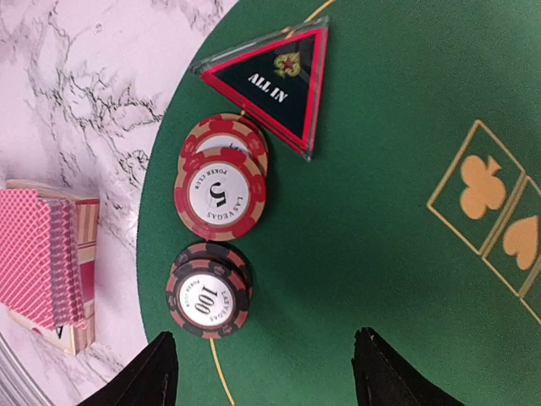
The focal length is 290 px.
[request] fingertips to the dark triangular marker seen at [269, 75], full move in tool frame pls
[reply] Right: 0.2 cm, then up: 8.4 cm, then forward: 7.3 cm
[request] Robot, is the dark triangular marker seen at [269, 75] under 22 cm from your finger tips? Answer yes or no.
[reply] Yes
